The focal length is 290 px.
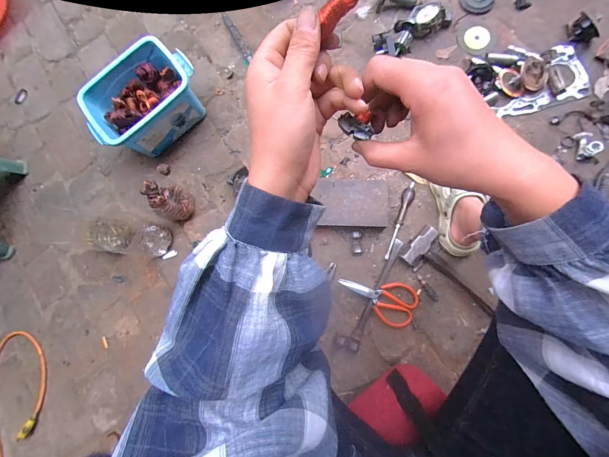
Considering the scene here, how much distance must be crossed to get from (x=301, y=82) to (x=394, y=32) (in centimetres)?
80.0

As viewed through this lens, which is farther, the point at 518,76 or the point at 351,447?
the point at 518,76

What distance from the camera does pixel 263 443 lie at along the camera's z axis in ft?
0.644

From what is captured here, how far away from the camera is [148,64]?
75.9 centimetres

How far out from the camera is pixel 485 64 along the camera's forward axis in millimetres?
731

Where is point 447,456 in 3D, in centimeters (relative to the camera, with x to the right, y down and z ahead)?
(18.9, 30.0, 37.7)

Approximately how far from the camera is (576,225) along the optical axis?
0.188m

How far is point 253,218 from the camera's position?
0.646 ft

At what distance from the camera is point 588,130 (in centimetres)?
70.3

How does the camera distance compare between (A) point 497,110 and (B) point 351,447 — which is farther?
(A) point 497,110

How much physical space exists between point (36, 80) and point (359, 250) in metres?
1.154

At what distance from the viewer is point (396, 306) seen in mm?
720

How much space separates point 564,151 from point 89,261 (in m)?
1.306

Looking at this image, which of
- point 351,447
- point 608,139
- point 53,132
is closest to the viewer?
point 351,447

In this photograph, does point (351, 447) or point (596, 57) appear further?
point (596, 57)

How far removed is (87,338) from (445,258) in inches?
39.31

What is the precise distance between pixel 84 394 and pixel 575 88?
59.63 inches

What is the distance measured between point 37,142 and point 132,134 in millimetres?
442

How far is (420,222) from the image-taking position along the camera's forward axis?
744 millimetres

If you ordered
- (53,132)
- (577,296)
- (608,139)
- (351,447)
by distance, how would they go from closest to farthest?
(577,296), (351,447), (608,139), (53,132)

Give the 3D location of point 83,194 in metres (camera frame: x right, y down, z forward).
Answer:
(-0.675, -0.103, 0.877)

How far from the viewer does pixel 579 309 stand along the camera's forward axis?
0.211 metres

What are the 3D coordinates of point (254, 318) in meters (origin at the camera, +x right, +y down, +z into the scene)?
(-0.034, 0.061, 0.195)
